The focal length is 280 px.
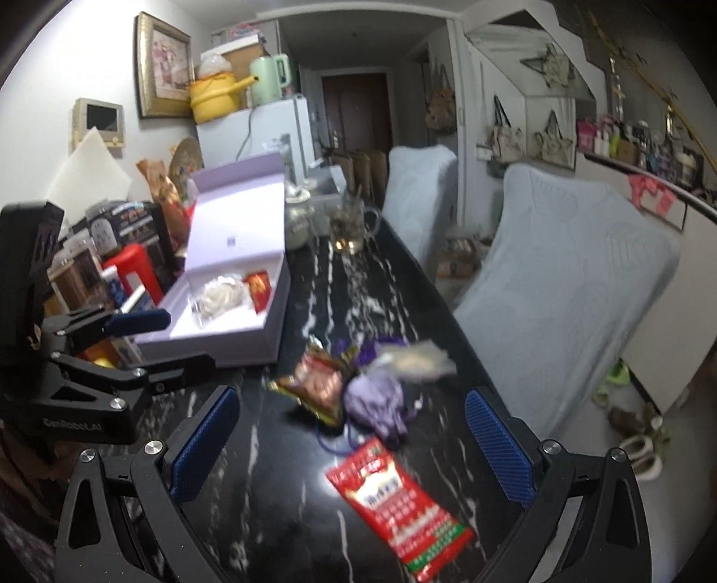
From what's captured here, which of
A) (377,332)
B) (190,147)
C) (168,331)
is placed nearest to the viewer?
(377,332)

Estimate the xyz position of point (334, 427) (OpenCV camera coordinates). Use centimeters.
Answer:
(-1.9, 12.3, 26.2)

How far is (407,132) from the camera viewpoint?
3.037m

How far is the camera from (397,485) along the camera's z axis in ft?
0.640

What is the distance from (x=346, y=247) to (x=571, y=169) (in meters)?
1.969

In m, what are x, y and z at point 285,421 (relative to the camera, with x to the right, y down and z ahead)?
(-0.073, 0.124, 0.272)

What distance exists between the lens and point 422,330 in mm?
371

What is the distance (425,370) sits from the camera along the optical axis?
277 millimetres

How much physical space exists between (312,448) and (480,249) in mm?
1921

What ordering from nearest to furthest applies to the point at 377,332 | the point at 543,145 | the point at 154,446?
the point at 154,446 → the point at 377,332 → the point at 543,145

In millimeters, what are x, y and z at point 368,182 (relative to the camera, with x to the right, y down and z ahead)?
(72, -568, 1180)

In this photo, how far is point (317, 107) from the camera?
302.6 cm

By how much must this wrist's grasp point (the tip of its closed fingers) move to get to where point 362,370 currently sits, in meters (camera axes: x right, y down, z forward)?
(0.010, 0.037, 0.179)

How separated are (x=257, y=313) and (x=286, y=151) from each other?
0.639m

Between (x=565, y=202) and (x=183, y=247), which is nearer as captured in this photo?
(x=565, y=202)

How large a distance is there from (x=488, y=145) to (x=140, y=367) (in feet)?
7.296

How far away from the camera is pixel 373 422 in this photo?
0.238m

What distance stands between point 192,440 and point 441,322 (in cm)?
35.7

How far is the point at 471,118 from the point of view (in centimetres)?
150.6

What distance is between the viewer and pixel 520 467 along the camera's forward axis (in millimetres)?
64

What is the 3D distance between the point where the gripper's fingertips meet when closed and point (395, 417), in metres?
0.133

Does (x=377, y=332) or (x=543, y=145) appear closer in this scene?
(x=377, y=332)

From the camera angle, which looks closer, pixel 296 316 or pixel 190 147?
pixel 296 316

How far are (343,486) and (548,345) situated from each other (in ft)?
1.401

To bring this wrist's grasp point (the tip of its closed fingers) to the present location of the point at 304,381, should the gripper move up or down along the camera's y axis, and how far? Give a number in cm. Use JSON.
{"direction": "down", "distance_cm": 3.8}

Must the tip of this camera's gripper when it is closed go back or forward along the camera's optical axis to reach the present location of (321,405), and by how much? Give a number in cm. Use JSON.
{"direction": "forward", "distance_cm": 12.3}

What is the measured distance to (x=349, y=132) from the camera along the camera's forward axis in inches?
132.32
